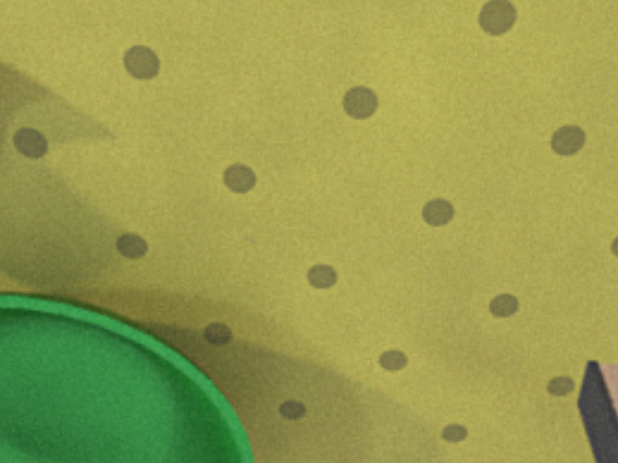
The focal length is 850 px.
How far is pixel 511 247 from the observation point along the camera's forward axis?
7.75 inches

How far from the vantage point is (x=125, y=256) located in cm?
20.2

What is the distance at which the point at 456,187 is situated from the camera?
189mm

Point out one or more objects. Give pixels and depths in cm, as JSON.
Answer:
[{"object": "bowl", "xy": [58, 442], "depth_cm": 23.2}]

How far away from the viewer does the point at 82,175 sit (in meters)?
0.191

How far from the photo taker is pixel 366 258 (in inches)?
7.88

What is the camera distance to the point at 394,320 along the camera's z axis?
21.0 cm
